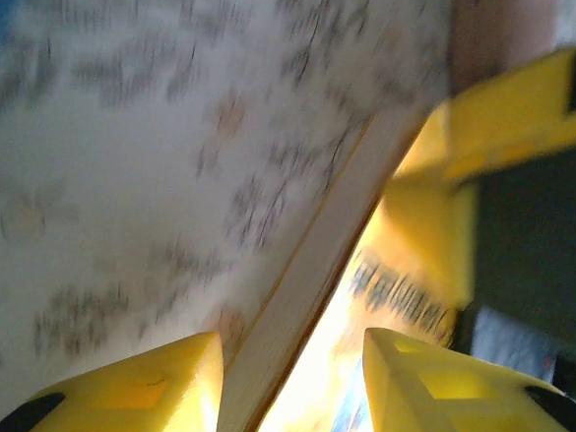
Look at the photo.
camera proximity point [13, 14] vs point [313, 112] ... Point [13, 14].
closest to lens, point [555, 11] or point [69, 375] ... Point [69, 375].
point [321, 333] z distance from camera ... 5.1 inches.
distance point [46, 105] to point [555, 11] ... 10.6 inches.
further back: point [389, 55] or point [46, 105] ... Point [389, 55].
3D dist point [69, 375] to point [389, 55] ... 6.7 inches.
